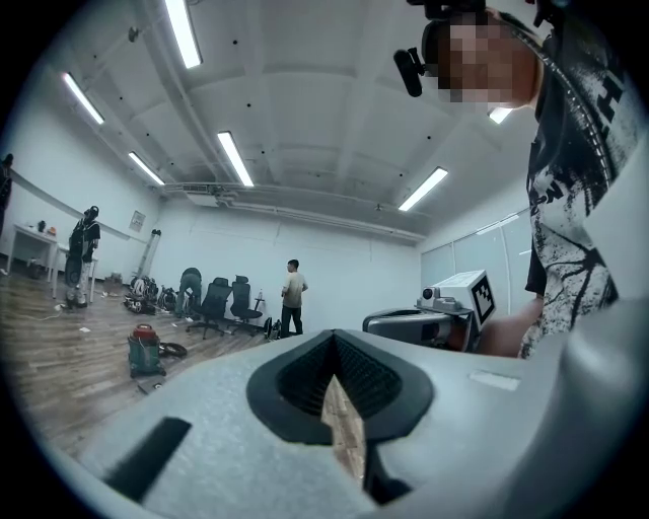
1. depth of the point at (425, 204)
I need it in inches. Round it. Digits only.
137
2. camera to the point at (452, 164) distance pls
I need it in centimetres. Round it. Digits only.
220
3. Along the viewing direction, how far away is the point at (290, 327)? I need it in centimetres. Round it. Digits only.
310
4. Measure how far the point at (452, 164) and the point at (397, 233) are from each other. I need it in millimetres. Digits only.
1930
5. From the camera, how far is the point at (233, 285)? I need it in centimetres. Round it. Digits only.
282
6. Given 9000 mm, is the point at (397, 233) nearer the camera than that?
yes
